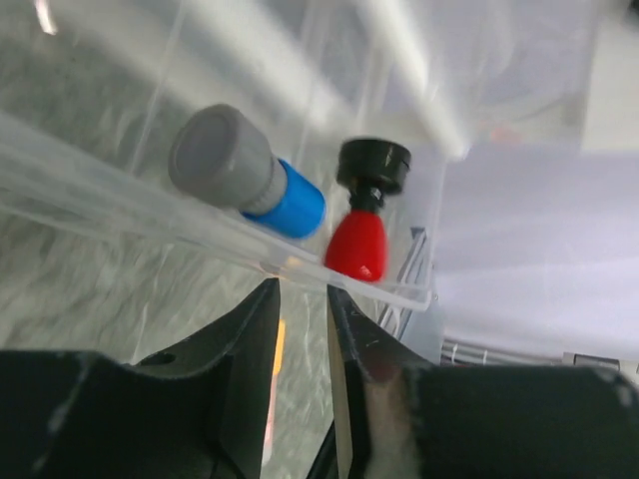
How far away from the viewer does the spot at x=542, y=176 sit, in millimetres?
463 millimeters
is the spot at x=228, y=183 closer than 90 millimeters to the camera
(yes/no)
no
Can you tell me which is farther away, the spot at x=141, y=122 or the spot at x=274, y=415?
the spot at x=274, y=415
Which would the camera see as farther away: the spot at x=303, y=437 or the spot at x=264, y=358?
the spot at x=303, y=437
